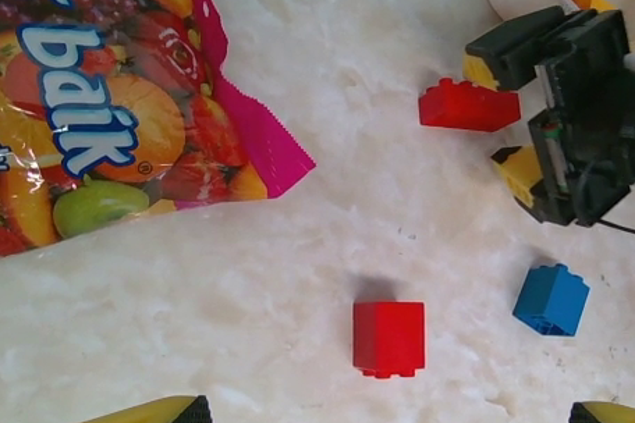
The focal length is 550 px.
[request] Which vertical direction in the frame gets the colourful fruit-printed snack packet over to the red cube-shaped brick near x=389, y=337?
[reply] Down.
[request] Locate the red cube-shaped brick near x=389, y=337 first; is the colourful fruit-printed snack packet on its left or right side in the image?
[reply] Left.
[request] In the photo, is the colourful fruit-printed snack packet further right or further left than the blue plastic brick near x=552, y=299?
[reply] Left.
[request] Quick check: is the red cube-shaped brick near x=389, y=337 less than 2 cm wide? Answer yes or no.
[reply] No.
